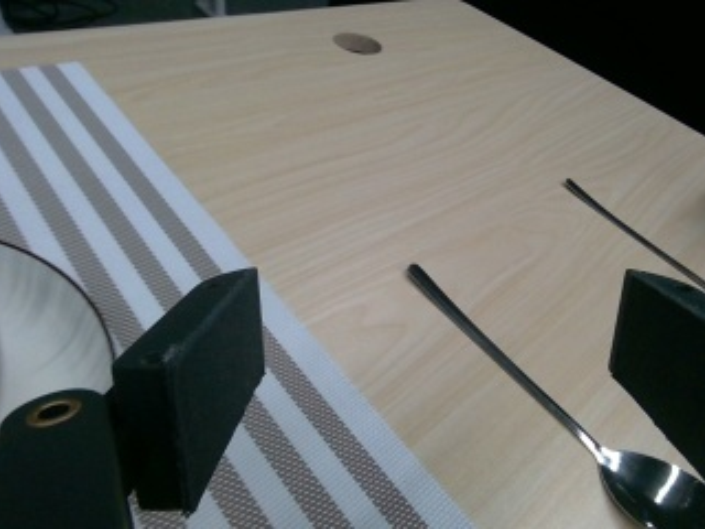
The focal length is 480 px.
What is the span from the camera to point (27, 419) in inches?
2.43

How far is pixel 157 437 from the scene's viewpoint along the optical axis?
67 mm

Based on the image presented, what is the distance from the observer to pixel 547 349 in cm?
25.0

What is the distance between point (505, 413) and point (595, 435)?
0.046 m

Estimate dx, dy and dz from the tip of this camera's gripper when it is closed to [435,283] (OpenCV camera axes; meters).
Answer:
(0.027, 0.003, 0.156)

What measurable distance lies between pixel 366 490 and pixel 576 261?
20.5 cm

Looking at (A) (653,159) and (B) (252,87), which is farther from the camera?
(A) (653,159)

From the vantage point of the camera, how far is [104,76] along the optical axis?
0.363 meters

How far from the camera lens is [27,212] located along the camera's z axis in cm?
26.2

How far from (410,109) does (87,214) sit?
10.23 inches

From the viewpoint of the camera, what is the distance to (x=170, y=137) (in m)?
0.325

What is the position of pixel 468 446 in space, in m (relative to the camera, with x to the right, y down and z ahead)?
(0.051, 0.080, 0.206)

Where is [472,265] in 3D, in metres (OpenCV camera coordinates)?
(0.073, 0.001, 0.286)

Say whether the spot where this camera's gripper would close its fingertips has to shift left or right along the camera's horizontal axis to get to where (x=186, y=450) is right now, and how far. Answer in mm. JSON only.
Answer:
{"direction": "left", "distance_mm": 43}

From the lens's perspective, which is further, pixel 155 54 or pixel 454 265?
pixel 155 54

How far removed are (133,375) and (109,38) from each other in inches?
16.73

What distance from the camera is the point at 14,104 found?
1.059 feet

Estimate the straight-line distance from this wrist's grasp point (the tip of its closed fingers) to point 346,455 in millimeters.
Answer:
113

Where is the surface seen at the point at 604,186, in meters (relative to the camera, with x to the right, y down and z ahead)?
(0.208, -0.065, 0.375)

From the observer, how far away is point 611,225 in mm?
338

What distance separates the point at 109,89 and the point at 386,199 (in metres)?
0.212

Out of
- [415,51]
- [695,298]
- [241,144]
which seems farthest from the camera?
[415,51]

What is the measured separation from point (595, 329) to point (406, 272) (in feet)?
0.378

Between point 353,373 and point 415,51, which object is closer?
point 353,373

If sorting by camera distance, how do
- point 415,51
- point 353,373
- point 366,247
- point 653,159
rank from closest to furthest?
point 353,373
point 366,247
point 653,159
point 415,51

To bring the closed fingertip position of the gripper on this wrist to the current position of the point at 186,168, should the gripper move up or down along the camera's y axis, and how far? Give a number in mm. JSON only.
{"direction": "up", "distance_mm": 67}

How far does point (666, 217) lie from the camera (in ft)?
1.173
